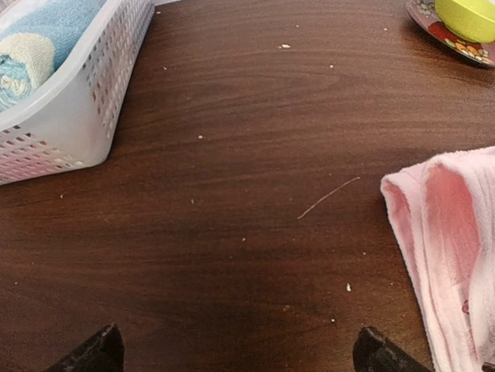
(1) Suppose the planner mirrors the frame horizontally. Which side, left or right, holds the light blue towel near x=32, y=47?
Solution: right
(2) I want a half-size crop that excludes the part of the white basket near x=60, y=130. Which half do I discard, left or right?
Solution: left
